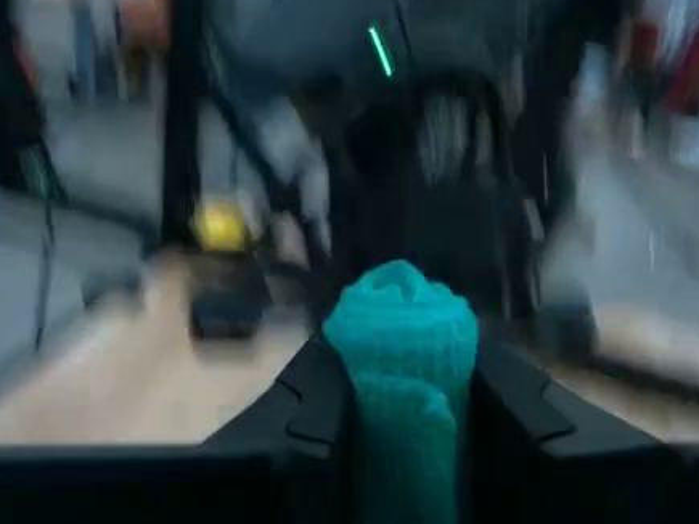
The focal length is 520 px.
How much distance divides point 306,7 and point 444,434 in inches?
7.15

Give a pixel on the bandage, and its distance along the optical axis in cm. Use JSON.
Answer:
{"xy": [399, 341], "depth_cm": 7.6}

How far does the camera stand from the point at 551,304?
249mm

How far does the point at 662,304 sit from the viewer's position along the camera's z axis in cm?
241.9

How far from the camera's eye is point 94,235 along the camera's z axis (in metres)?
0.653

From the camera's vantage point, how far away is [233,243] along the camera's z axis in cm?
22.0

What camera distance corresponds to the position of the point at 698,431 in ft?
1.731

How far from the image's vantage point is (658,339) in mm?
641

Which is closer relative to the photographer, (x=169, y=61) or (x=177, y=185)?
(x=169, y=61)

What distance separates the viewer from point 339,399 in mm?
69

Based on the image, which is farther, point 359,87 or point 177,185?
point 177,185

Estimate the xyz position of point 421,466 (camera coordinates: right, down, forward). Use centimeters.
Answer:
(1.0, 2.8, 7.3)

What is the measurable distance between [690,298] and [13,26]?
281.8 centimetres

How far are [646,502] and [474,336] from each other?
0.041 meters

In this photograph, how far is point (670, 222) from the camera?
3290mm

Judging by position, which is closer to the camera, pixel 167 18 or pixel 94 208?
pixel 167 18

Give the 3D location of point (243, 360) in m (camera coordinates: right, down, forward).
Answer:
(-0.101, 0.094, 0.495)
